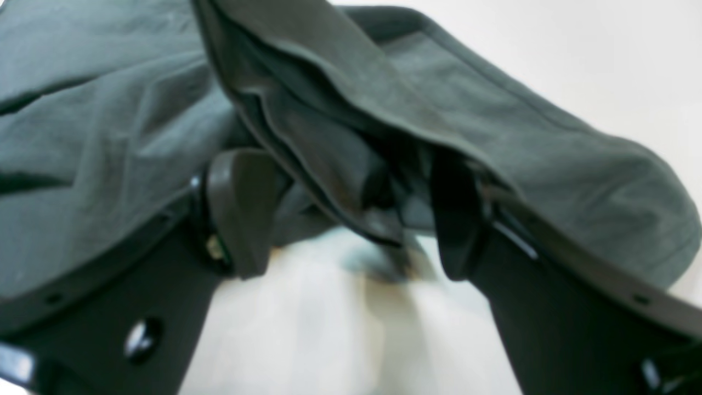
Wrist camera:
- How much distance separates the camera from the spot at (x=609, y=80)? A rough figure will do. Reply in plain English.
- In this image, the depth of the spot at (x=609, y=80) is roughly 15 cm.
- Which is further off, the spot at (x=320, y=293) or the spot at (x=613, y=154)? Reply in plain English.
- When the spot at (x=320, y=293) and the spot at (x=613, y=154) are compared by camera distance, the farther is the spot at (x=320, y=293).
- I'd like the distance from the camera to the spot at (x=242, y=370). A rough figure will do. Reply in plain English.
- The spot at (x=242, y=370) appears at a camera distance of 15 cm.
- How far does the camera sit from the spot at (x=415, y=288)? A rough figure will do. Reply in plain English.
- The spot at (x=415, y=288) is at a depth of 14 cm.
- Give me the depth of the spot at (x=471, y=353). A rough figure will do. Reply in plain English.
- Measured from the camera, the spot at (x=471, y=353) is 13 cm away.
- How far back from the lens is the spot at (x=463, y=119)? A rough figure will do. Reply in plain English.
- Measured from the camera, the spot at (x=463, y=119) is 13 cm away.
